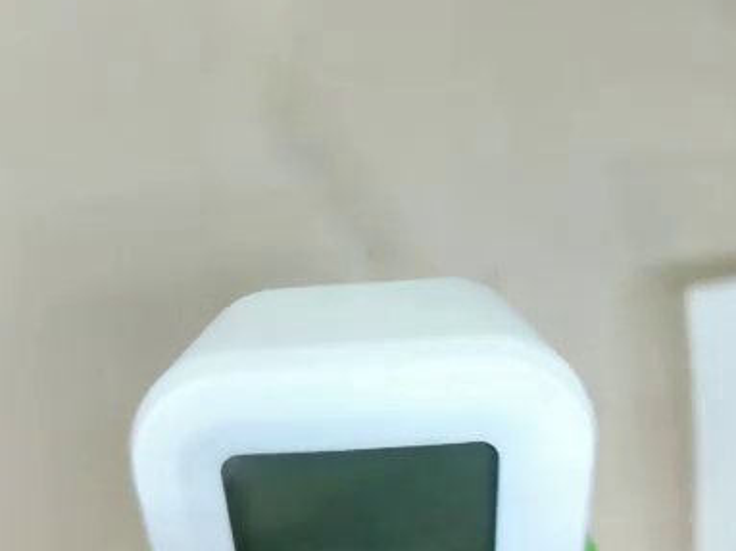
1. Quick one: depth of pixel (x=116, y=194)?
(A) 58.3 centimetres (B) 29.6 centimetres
B
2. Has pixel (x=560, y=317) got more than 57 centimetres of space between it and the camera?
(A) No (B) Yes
A
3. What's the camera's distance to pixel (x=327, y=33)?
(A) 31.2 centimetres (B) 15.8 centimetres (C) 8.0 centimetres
A
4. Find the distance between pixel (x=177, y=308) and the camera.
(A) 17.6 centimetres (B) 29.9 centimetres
B
